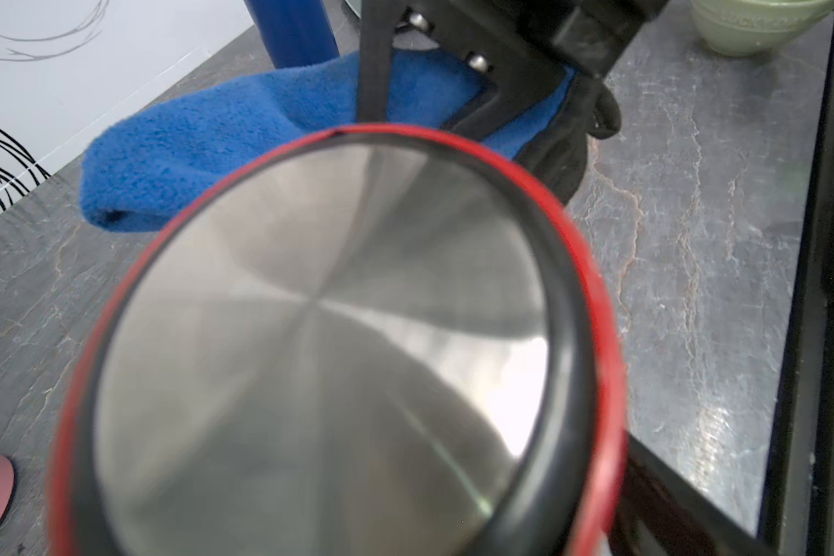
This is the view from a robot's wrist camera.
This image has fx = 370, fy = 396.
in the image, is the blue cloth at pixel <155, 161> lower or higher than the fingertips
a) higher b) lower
a)
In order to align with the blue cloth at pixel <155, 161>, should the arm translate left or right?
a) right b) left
b)
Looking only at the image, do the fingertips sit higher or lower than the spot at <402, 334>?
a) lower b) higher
a)
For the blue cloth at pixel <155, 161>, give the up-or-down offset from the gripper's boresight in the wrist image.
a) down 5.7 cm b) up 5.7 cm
b)
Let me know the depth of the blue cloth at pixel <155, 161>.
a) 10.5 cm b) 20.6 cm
a)
